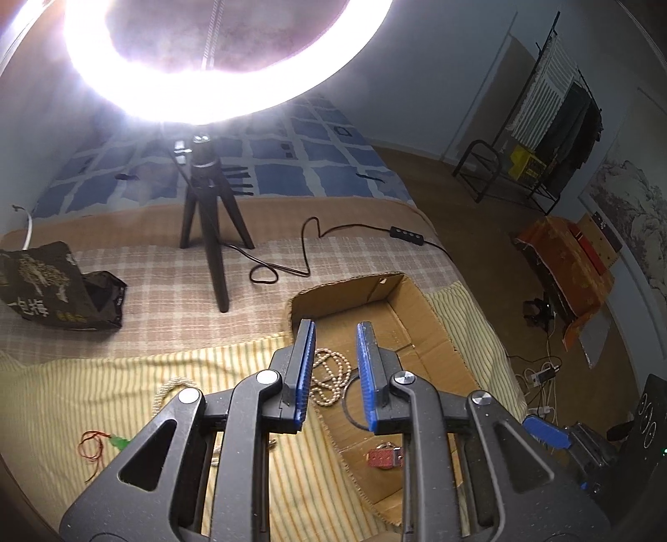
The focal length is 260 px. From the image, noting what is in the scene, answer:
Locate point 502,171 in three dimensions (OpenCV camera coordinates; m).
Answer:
(1.257, -0.685, 1.536)

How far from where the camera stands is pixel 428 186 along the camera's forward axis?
1.497 meters

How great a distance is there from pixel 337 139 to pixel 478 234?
997 mm

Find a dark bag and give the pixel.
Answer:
[50,287]

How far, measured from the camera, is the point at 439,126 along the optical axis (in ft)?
5.420

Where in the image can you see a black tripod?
[208, 233]

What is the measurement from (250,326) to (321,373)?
10.1 cm

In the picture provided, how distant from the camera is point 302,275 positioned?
365mm

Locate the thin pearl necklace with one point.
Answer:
[329, 375]

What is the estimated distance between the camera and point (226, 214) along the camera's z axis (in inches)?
15.75

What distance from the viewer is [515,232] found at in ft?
4.977

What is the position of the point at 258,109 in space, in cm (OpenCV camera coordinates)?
(-6.3, -12.9, 18.2)

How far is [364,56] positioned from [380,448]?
1.673 metres

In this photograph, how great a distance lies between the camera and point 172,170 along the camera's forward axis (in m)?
0.456

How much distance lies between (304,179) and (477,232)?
1.171 meters

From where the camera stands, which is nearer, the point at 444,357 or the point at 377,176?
the point at 444,357

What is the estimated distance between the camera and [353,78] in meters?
1.243

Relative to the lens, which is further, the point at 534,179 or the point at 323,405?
the point at 534,179

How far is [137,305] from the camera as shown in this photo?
0.258 meters

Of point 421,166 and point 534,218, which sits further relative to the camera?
point 534,218
